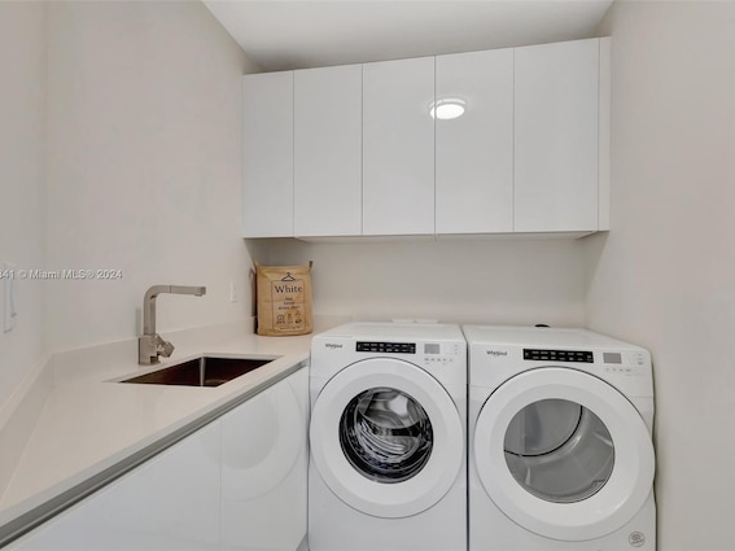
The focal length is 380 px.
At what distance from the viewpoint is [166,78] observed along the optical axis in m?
1.53

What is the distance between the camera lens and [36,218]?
3.24 ft

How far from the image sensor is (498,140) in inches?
73.9

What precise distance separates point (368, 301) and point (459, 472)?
1135 mm

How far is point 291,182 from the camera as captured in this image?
2.10 meters

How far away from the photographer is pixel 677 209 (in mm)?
1241

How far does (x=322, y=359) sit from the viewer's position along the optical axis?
1624 mm

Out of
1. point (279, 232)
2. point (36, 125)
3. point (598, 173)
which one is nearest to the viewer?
point (36, 125)

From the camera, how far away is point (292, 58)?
222 cm

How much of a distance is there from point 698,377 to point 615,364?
287 millimetres

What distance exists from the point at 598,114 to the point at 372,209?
115cm

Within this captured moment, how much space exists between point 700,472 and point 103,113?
2.15 m

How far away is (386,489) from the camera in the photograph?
1.54 metres

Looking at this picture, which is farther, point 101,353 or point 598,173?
point 598,173

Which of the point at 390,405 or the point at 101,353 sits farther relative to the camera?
the point at 390,405

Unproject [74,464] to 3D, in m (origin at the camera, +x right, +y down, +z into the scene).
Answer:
(-0.47, 0.30, 0.62)

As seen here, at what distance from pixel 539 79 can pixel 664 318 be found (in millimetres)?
1222

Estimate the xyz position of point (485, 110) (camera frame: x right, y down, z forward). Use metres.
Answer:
(0.58, -0.81, 1.89)

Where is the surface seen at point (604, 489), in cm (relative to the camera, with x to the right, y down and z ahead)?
(88, 79, 141)

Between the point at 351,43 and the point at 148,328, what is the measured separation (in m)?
1.72

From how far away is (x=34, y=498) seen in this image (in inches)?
20.7

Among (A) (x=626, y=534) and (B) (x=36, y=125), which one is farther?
(A) (x=626, y=534)

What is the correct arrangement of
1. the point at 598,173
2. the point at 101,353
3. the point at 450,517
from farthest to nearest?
the point at 598,173, the point at 450,517, the point at 101,353
